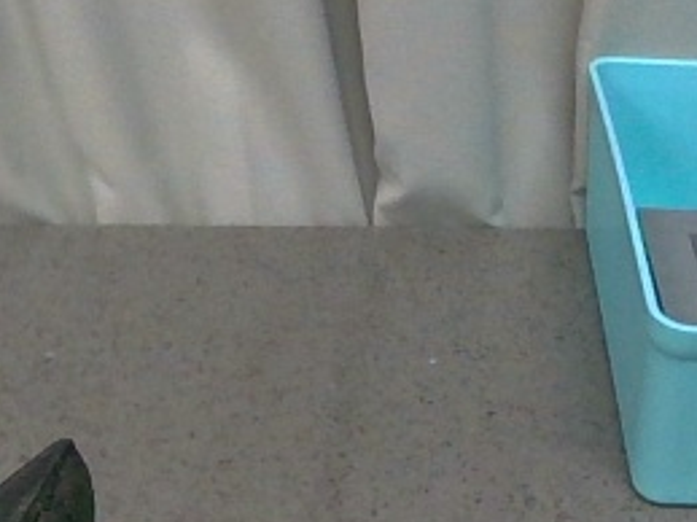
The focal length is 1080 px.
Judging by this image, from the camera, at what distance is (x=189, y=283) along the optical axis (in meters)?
0.590

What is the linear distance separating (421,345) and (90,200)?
0.225 metres

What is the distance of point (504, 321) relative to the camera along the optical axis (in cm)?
55.6

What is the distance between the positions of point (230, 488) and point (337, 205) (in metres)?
0.213

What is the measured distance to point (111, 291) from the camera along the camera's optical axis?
58.4 cm

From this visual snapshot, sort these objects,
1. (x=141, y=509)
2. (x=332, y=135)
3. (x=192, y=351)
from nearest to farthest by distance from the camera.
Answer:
1. (x=141, y=509)
2. (x=192, y=351)
3. (x=332, y=135)

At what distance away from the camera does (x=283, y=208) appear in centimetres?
63.2

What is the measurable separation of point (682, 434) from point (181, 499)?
0.680 feet

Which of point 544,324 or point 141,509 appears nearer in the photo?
point 141,509

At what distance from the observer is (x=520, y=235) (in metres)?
0.624

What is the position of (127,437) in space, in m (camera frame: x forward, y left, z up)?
(0.488, 0.098, -0.079)

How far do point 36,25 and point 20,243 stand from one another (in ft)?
0.409

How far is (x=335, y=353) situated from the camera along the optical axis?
53.5 centimetres

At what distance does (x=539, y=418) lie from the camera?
49.3 cm

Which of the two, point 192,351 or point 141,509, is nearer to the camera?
point 141,509

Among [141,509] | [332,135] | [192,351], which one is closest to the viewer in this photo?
[141,509]

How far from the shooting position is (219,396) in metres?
0.510

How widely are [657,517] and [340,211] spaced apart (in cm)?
26.8

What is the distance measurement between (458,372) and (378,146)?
0.141m

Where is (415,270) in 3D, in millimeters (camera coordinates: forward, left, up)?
(596, -38, -5)

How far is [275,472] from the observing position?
0.467 meters

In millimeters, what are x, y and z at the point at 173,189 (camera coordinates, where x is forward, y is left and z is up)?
(634, 101, 41)
